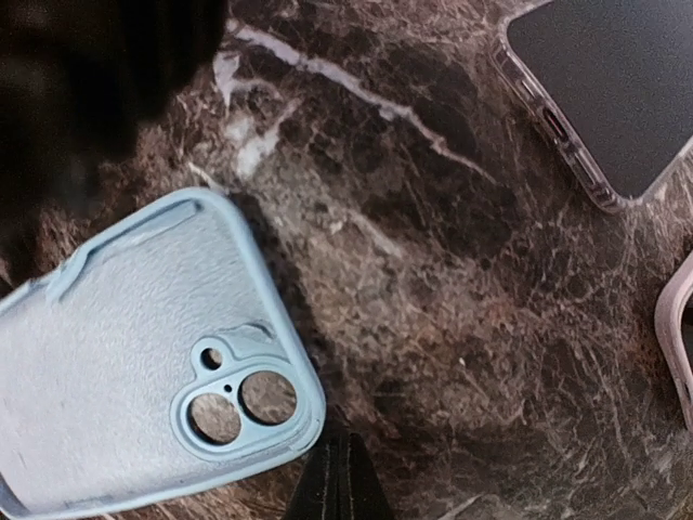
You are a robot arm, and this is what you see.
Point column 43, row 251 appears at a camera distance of 9.9 cm.
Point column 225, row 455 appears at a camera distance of 9.3 cm.
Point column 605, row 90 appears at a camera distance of 9.0 cm.
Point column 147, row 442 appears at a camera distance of 9.3 cm.
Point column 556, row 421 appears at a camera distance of 9.6 cm.
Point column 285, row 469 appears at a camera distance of 9.6 cm.
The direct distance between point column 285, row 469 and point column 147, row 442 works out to 4.2 cm.
